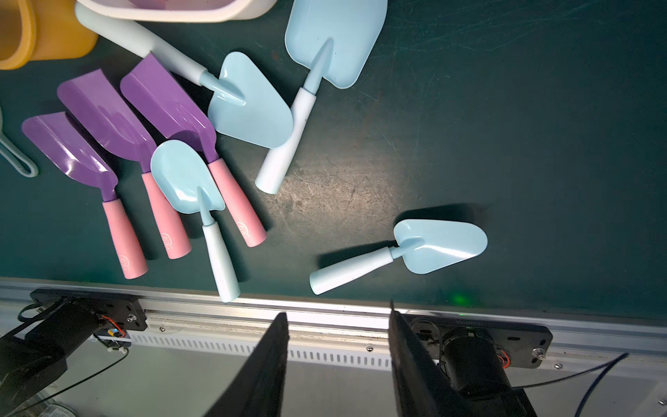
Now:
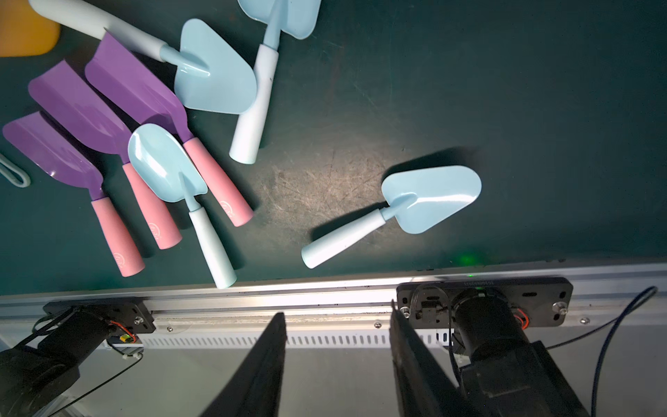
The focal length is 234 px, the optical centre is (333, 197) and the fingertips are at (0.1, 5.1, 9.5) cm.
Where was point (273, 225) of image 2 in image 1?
[283, 247]
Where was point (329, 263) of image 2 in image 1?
[334, 290]
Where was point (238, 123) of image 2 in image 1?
[268, 156]
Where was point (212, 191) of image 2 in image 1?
[230, 210]
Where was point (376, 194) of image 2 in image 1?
[387, 233]
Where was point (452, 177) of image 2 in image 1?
[460, 231]
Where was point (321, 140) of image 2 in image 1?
[343, 178]
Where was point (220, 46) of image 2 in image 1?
[260, 81]
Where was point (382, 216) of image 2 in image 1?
[391, 254]
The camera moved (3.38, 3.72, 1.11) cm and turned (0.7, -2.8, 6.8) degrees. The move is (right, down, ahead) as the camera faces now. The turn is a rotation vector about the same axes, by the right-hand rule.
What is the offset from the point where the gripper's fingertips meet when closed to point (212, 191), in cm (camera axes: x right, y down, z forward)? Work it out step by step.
Match in image 1: (230, 210)
Lens distortion: small
Without the rotation = (230, 210) rotated by (-0.7, 2.8, -6.8) degrees = (246, 224)
Disparity in x = 246 - 212 = 34 px
Pixels from centre = 246 - 333 = -87 px
Depth = (focal length × move right - pixels from centre × move ahead) / disparity = (234 × 3.38 - (-87) × 1.11) / 34 = (790.92 - (-96.57)) / 34 = 887.49 / 34 = 26.1 cm
Right of the camera = (x - centre x) × depth / focal length = (212 - 333) × 26.1 / 234 = -13.5 cm
Down from the camera = (y - centre y) × depth / focal length = (191 - 197) × 26.1 / 234 = -0.7 cm
From the fingertips = (right, down, depth) - fingertips = (-13.5, -0.7, 26.1) - (0.1, 5.1, 9.5) = (-13.6, -5.8, 16.6) cm
Between the fingers? no
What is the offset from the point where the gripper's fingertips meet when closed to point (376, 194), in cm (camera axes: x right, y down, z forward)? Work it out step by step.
Match in image 1: (387, 233)
Lens distortion: small, but non-square pixels can throw off triangulation
Depth by eye ≈ 26.3 cm
Right of the camera = (x - centre x) × depth / focal length = (376 - 333) × 26.3 / 234 = 4.8 cm
Down from the camera = (y - centre y) × depth / focal length = (194 - 197) × 26.3 / 234 = -0.3 cm
From the fingertips = (right, down, depth) - fingertips = (4.8, -0.3, 26.3) - (0.1, 5.1, 9.5) = (4.7, -5.4, 16.8) cm
Between the fingers? no
